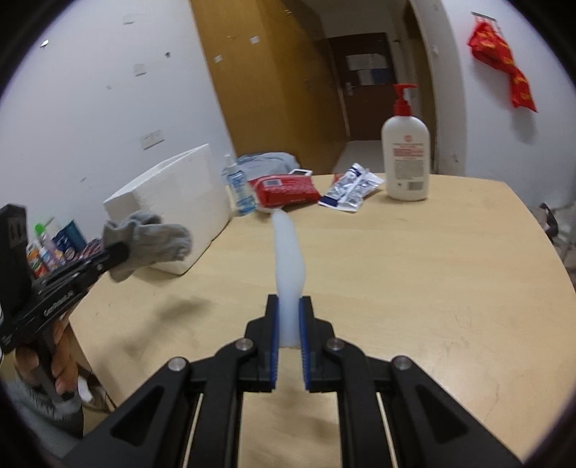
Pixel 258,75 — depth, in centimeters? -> About 128.9 centimeters.
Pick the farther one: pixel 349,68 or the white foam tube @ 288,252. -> Probably pixel 349,68.
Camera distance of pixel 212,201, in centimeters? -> The depth is 37.7 centimeters.
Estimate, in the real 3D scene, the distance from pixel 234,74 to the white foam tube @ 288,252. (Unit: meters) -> About 1.847 meters.
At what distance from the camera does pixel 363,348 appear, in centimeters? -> I'd estimate 17.4 centimeters.
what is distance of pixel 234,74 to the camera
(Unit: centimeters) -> Estimated at 132.1 centimeters.
